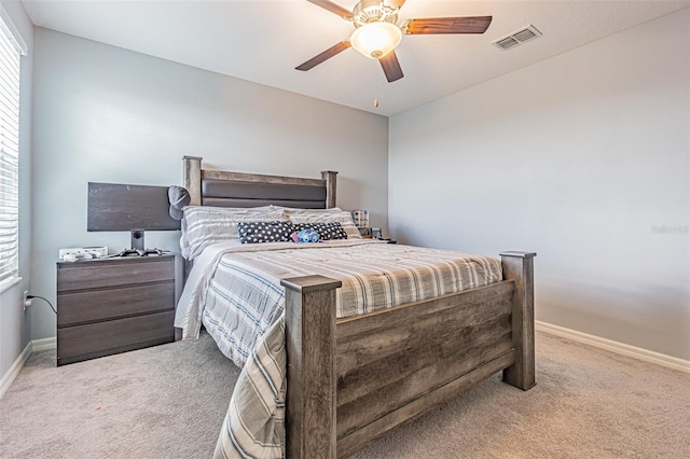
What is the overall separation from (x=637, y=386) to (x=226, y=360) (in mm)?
2791

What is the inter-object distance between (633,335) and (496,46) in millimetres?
2681

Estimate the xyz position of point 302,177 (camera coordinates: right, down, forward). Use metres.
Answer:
(-0.53, -0.66, 3.98)

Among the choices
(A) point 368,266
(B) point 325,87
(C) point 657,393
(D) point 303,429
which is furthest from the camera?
(B) point 325,87

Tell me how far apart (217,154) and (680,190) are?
4.01m

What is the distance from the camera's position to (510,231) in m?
3.37

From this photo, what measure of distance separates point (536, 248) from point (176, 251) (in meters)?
3.56

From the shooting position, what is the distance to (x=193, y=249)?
2.75 metres

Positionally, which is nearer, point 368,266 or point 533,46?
point 368,266

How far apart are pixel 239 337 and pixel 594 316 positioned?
2.94m

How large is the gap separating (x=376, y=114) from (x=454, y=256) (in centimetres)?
327

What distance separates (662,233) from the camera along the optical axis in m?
2.41

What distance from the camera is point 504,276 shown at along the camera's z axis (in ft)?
6.75

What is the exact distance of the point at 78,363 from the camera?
7.48 feet

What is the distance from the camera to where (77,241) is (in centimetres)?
271

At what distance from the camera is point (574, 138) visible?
114 inches

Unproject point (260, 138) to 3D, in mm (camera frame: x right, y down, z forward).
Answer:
(-977, -1052, 3666)

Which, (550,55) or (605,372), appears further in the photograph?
(550,55)

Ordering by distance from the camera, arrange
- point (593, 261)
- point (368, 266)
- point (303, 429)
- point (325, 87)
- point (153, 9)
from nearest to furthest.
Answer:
point (303, 429)
point (368, 266)
point (153, 9)
point (593, 261)
point (325, 87)

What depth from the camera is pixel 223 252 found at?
223 centimetres

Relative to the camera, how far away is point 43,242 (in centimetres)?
259

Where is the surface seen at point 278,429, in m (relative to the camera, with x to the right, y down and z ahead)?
(-0.24, 0.71, 1.13)

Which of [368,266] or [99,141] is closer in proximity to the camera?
[368,266]
